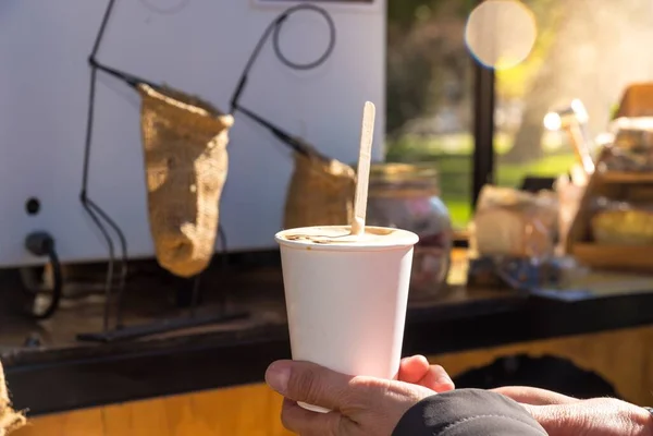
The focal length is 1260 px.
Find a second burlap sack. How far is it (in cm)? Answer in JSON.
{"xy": [319, 192], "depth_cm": 125.0}
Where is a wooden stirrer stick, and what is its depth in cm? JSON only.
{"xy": [364, 168], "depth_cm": 85.3}
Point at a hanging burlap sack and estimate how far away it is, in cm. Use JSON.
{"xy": [184, 176], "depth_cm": 112.7}
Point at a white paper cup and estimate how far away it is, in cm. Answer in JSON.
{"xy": [347, 300], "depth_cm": 85.1}
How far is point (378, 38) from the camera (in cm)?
143.1
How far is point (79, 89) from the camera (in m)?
1.277
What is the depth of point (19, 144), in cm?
125.1
